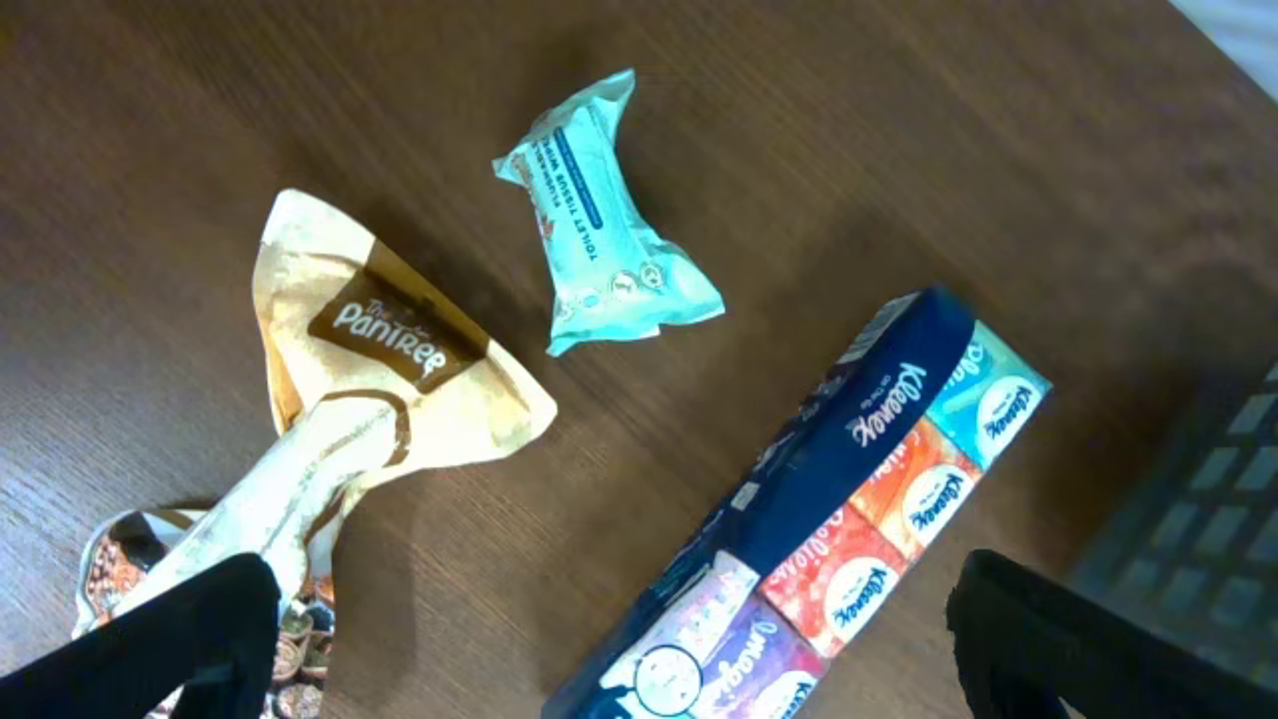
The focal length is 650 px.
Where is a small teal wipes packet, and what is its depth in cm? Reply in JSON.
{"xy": [632, 288], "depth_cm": 28.2}
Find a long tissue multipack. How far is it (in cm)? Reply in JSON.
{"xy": [779, 580], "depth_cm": 26.7}
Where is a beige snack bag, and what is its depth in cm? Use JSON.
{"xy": [406, 398], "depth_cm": 27.1}
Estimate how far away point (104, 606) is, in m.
0.260
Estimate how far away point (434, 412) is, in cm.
27.6
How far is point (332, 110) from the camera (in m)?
0.318
